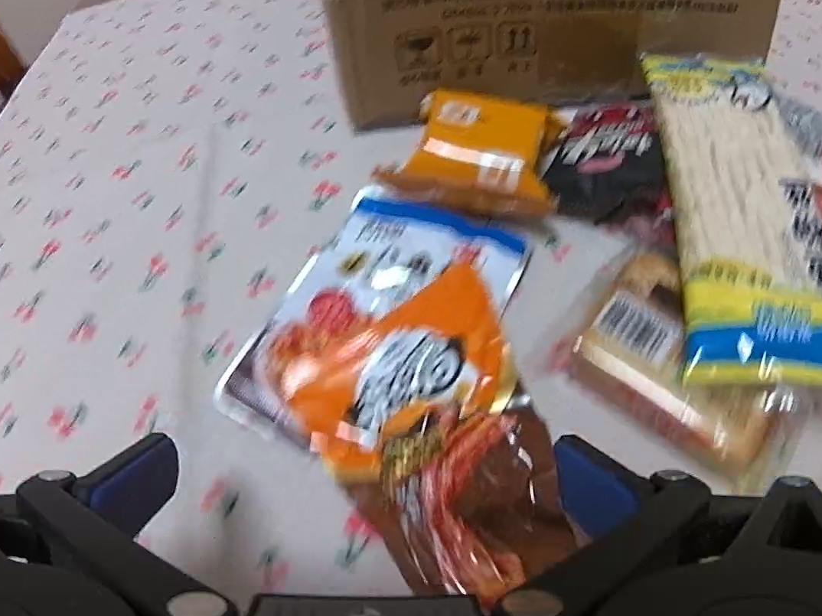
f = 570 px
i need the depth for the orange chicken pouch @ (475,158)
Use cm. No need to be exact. 22
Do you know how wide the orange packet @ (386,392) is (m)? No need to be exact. 0.07
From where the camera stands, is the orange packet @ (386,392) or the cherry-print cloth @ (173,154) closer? orange packet
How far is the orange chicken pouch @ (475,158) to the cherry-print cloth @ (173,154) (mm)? 170
